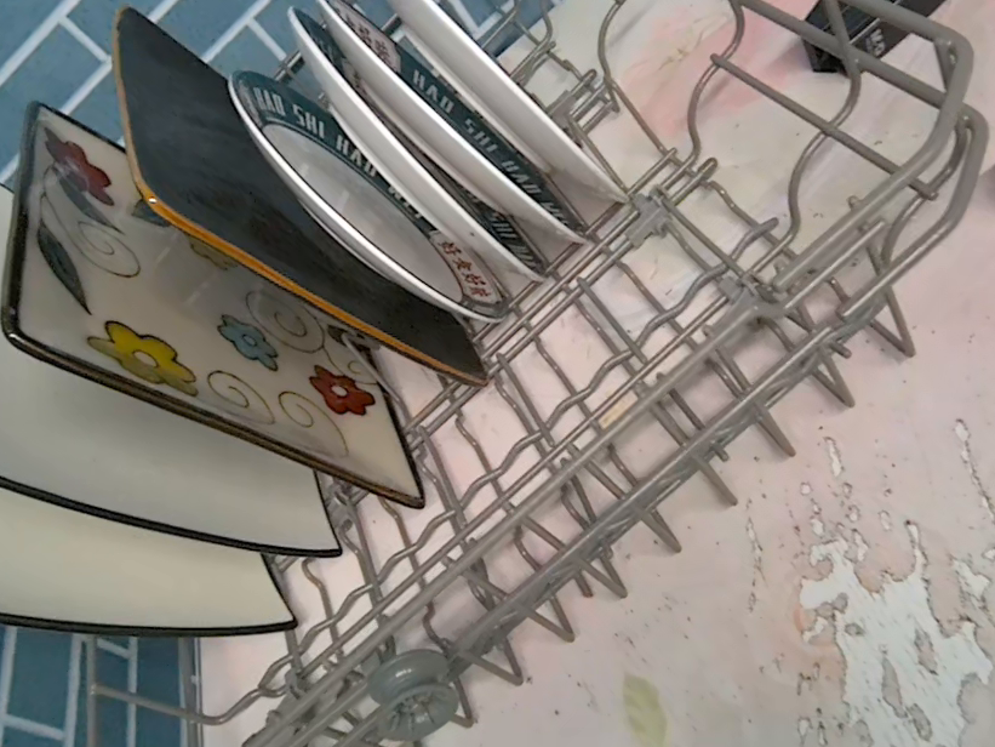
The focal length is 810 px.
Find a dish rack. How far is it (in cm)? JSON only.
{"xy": [792, 176], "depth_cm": 38.4}
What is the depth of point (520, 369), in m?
0.43
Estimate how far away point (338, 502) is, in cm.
46.7
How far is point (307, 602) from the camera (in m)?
0.45
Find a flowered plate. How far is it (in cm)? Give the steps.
Pixel: (129, 302)
Edge pixels: (14, 217), (396, 425)
Size in pixels = √((396 - 14)² + (425 - 217)²) = 435 px
Actual size ≈ 20.0 cm
Distance = focal length × actual size / size in pixels = 810 × 20.0 / 435 = 37.2 cm
